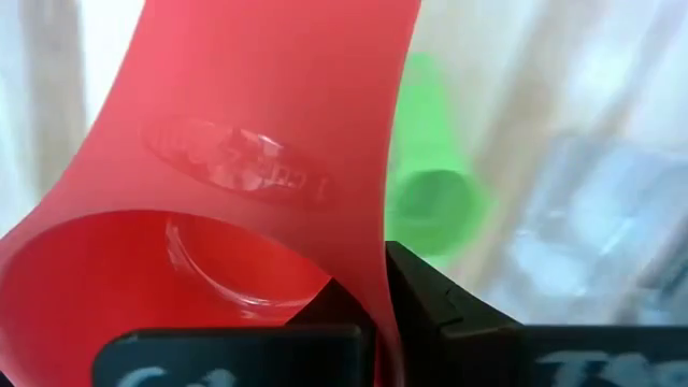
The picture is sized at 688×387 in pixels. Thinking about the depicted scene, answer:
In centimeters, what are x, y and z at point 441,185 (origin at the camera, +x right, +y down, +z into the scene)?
(6.5, -0.8, 24.0)

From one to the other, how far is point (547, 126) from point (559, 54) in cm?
5.2

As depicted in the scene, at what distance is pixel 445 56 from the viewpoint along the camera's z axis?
0.234 meters

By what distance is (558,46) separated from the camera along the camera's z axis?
24.1 cm

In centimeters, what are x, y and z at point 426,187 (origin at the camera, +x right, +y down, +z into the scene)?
(5.5, -0.7, 24.3)

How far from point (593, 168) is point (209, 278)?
0.311 meters

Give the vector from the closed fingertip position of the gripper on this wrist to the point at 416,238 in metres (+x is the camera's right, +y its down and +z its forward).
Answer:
(0.041, 0.011, 0.148)

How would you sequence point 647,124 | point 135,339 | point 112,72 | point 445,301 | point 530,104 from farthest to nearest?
point 647,124 > point 530,104 > point 112,72 > point 445,301 > point 135,339

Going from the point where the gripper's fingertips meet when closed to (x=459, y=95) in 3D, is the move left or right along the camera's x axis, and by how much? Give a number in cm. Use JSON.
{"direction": "right", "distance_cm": 7.0}

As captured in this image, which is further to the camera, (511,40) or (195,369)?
(511,40)

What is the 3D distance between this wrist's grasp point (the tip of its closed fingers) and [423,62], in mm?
170

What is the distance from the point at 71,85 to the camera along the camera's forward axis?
21.0 centimetres

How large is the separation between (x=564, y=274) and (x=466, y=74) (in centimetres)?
23.3

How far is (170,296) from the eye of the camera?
0.121 m

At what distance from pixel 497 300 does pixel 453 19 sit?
0.261 metres

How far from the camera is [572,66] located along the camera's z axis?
24.9 centimetres

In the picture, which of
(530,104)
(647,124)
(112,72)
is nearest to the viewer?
(112,72)

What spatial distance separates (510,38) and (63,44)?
0.278m

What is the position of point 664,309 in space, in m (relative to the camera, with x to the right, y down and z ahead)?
(0.340, 0.119, 0.369)

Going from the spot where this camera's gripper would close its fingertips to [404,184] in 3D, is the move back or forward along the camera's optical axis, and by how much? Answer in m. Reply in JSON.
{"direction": "forward", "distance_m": 0.126}

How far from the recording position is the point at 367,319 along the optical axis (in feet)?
0.199

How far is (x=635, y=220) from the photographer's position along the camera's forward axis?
12.73 inches

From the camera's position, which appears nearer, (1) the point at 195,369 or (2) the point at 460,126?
(1) the point at 195,369

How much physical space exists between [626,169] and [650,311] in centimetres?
17.7

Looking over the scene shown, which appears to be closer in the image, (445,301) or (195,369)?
(195,369)

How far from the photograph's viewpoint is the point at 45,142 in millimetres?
222

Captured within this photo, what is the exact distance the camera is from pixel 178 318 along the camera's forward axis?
120mm
